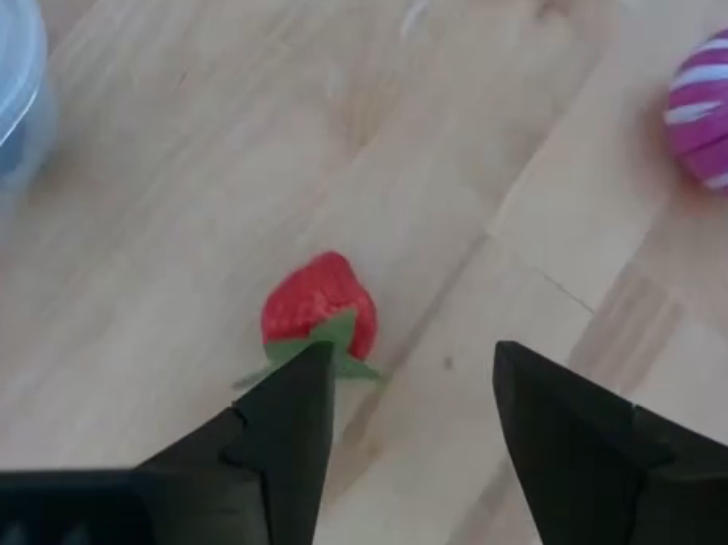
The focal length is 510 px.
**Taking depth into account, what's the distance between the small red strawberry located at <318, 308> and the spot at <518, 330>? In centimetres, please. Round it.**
approximately 7cm

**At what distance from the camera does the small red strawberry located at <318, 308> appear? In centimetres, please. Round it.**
approximately 13cm

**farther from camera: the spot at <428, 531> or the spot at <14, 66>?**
the spot at <428, 531>

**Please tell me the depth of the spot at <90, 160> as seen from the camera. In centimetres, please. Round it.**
approximately 15cm

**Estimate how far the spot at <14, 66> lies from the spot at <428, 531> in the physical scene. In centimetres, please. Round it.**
approximately 16cm

